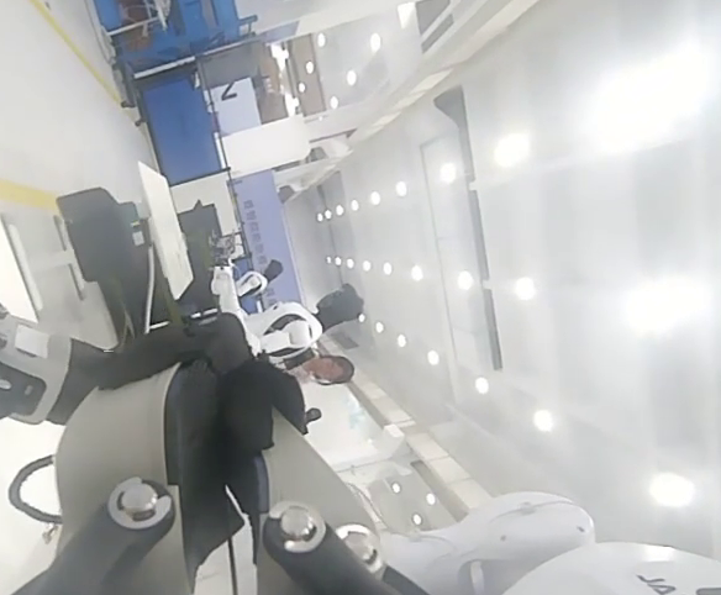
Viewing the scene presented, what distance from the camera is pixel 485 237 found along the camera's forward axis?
674.4 centimetres

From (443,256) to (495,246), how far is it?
2.636ft

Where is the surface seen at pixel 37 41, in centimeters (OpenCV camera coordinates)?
(-211.2, -165.3, 347.9)

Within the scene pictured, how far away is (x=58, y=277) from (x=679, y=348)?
471.1cm

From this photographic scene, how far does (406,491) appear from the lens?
6.492 metres

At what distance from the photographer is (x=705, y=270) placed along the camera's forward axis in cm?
487.1

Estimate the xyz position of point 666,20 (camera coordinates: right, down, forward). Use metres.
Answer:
(2.077, -1.919, 5.014)

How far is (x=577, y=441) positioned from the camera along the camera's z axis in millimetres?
5973

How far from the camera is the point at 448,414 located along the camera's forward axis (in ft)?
24.366

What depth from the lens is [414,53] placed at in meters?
6.975

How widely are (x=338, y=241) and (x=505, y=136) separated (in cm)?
216.2

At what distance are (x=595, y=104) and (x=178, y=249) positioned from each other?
13.549ft

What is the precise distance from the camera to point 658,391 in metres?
5.243

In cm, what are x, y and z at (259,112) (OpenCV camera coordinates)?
(-126.8, -211.4, 677.9)

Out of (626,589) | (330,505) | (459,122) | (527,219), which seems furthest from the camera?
(459,122)

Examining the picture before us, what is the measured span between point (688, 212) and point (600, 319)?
1.100 metres

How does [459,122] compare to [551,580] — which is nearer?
[551,580]

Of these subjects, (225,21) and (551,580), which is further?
(225,21)

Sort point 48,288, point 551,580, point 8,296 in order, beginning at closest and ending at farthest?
point 551,580
point 8,296
point 48,288

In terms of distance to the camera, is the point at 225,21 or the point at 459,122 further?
the point at 459,122

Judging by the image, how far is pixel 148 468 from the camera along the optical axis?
9.5cm

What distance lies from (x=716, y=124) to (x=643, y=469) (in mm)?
2786

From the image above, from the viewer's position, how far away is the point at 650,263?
5.223m
